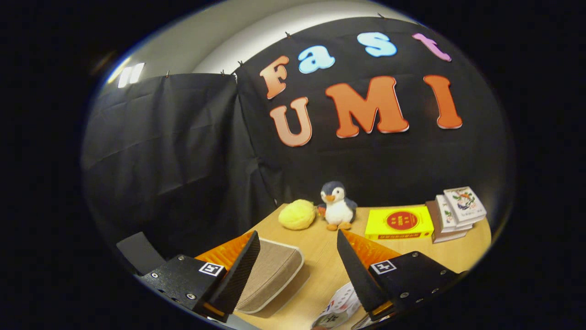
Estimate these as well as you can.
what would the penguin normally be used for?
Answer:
it's a soft toy, so it's normally for playing with or cuddling.
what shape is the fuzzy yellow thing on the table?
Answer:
it's a rounded, roughly oval lump.
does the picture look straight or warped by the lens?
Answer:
warped, like a fisheye view
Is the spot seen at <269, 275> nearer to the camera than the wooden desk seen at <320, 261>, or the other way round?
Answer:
spot seen at <269, 275>
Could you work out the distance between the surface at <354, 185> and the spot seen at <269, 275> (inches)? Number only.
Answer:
27.2
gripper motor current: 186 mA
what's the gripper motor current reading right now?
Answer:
186 mA
